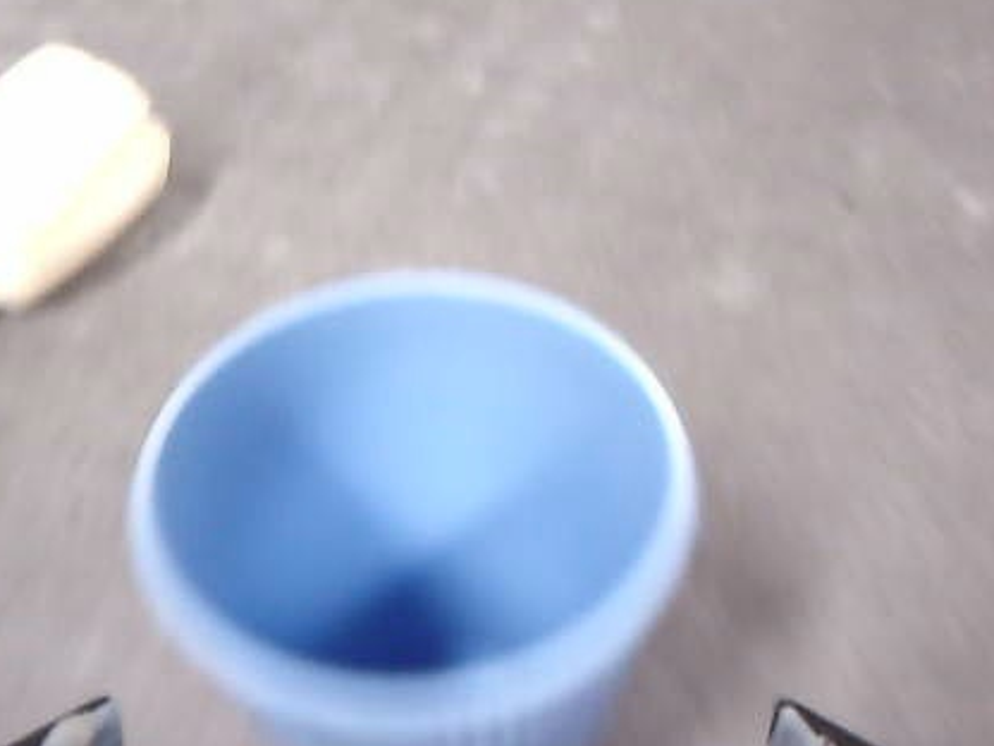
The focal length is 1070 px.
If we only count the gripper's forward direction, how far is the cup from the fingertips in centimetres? about 7 centimetres
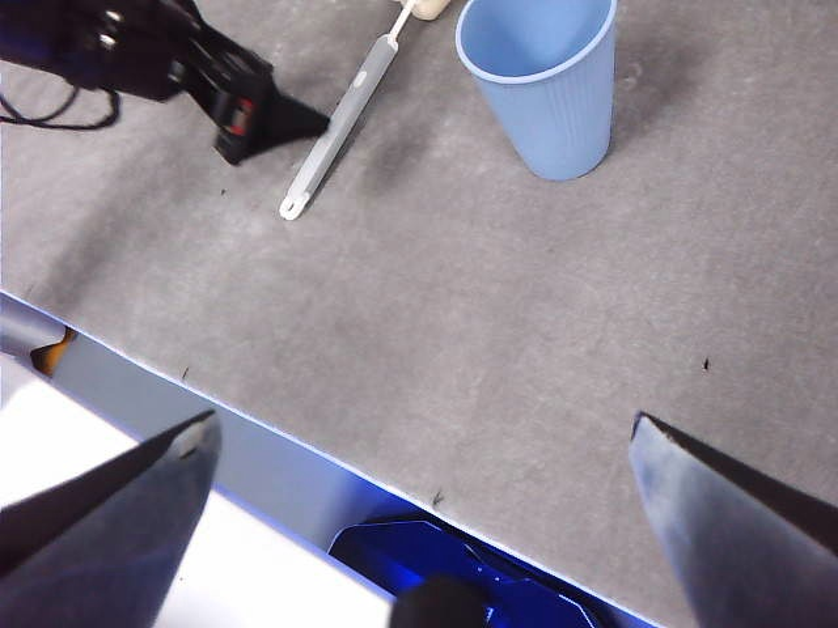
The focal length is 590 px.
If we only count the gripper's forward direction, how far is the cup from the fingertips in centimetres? about 27 centimetres
